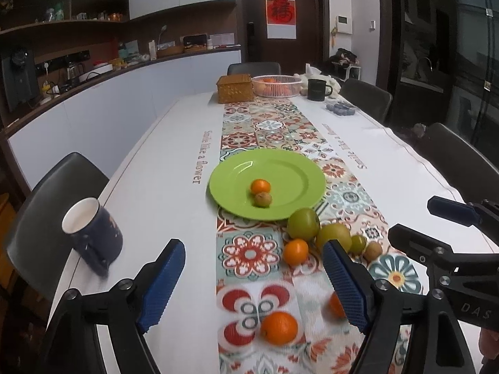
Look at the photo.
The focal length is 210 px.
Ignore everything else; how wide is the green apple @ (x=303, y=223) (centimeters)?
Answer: 4.8
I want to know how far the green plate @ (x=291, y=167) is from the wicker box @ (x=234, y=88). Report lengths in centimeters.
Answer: 59.3
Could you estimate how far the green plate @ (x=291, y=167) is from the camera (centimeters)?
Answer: 45.3
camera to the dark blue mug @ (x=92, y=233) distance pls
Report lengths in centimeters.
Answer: 23.6
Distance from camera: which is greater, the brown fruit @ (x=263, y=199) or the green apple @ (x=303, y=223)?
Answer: brown fruit
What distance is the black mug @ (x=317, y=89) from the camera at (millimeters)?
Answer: 870
